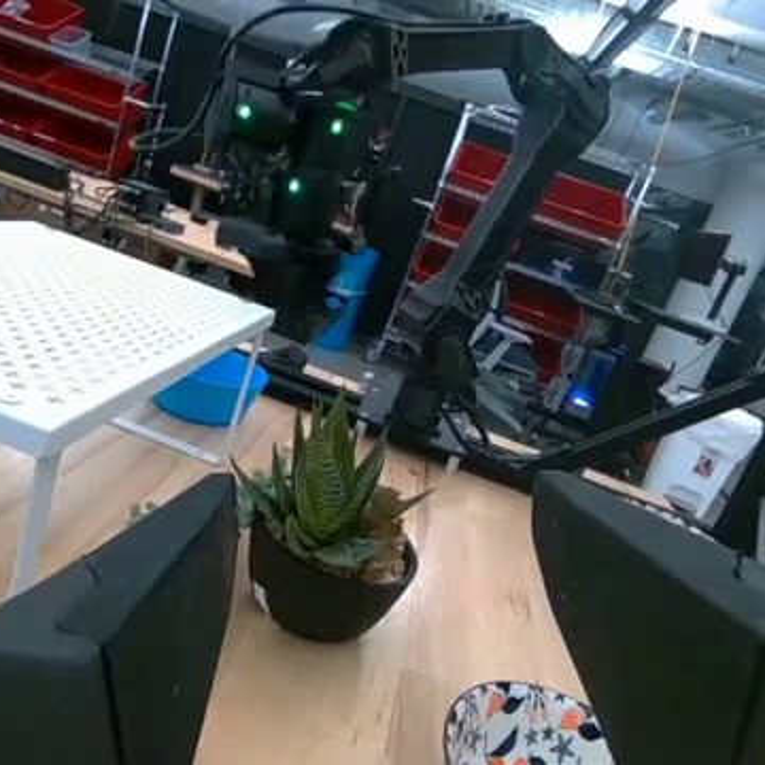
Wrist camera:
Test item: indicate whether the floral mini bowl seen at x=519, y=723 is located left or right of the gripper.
right

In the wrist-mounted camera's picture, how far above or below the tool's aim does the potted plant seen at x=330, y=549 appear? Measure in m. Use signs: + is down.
+0.146

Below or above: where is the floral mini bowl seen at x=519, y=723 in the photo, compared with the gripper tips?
below

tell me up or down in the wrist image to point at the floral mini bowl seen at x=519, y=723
down

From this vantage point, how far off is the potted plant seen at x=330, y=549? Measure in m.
0.360

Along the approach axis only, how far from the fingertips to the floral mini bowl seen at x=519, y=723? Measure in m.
0.155

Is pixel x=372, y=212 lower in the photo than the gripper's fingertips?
no

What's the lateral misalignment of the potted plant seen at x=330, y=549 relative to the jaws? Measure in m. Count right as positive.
-0.010

